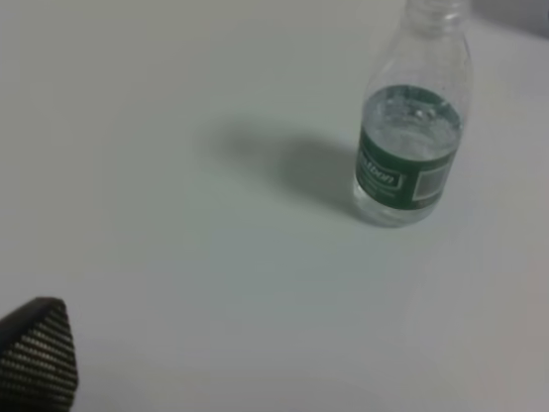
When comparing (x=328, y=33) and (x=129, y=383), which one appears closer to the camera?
(x=129, y=383)

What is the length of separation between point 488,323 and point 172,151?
10.12 inches

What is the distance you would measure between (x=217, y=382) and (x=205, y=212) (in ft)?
0.412

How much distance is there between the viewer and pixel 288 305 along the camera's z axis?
0.379 metres

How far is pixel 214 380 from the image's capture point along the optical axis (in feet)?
1.153

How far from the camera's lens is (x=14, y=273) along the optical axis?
40.7 centimetres

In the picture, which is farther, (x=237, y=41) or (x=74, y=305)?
(x=237, y=41)

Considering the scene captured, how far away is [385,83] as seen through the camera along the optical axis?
0.335 m

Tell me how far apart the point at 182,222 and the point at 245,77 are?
15.8 centimetres

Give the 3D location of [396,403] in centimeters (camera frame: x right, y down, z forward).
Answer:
(6.7, 10.9, 33.8)

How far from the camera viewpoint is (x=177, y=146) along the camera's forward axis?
0.472 metres

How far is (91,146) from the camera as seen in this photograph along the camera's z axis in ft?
1.563

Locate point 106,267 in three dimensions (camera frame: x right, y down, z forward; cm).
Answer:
(-11.2, 4.1, 40.5)

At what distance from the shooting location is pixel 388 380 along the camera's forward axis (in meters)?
0.346

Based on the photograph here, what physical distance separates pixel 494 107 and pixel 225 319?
272 millimetres

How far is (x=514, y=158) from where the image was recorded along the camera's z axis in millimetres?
444

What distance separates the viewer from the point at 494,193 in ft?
1.394

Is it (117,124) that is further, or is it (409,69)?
(117,124)

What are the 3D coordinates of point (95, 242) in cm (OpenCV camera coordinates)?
(-12.4, 2.5, 41.9)

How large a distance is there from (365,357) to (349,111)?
0.209 metres

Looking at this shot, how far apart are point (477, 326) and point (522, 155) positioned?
0.486 feet
